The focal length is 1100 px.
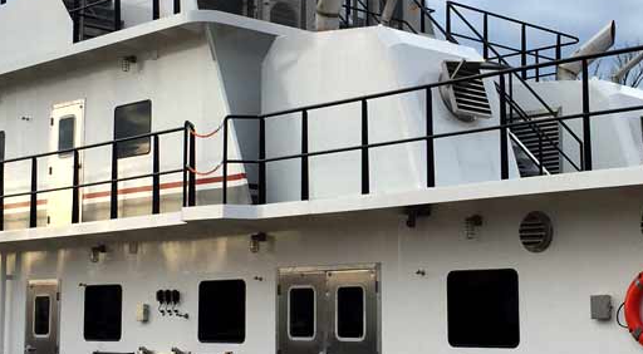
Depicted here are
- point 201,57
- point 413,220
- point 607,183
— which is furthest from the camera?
point 201,57

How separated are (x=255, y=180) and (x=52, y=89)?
3.20 metres

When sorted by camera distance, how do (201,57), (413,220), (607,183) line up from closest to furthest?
(607,183) < (413,220) < (201,57)

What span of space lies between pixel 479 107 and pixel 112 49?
3.76 metres

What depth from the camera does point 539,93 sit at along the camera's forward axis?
33.6 feet

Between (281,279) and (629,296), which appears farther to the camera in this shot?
(281,279)

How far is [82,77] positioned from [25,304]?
2.48 metres

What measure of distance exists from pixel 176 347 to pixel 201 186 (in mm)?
1486

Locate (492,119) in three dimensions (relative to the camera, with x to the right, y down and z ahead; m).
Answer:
(1.49, -0.50, 9.46)

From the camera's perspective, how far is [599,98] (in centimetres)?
1019

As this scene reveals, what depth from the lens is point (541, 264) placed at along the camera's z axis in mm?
7598

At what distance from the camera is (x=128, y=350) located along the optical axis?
10618 mm

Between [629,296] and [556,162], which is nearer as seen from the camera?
[629,296]

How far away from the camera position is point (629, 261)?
7149mm

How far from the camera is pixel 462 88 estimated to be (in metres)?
9.14

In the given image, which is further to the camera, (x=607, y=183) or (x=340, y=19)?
(x=340, y=19)

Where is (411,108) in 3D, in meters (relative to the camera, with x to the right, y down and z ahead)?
(0.72, -0.55, 8.80)

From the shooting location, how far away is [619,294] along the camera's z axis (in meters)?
7.17

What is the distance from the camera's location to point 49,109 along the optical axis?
38.9ft

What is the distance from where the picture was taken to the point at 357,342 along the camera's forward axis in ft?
28.5

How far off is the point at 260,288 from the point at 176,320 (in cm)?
109

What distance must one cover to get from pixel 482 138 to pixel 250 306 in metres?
2.46

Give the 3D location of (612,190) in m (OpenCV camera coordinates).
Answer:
(1.94, 0.09, 7.18)
